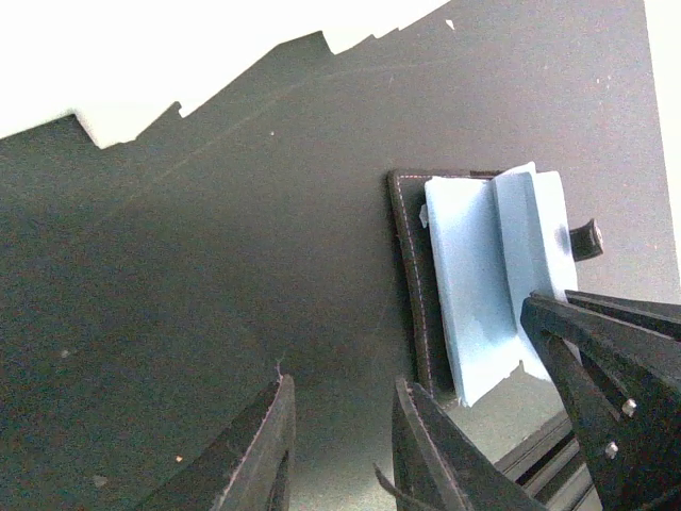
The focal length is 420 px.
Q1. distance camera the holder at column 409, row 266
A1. 171 millimeters

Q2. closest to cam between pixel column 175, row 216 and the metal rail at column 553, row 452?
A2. pixel column 175, row 216

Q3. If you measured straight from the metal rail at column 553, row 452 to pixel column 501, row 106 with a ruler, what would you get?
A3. 214 millimeters

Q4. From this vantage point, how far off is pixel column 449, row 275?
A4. 172 millimeters

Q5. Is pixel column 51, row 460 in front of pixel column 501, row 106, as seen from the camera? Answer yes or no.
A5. yes

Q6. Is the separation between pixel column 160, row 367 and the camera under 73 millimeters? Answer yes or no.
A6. no

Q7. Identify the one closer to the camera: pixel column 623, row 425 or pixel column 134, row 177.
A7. pixel column 134, row 177

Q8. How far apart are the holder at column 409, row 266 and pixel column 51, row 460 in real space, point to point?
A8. 128 millimeters

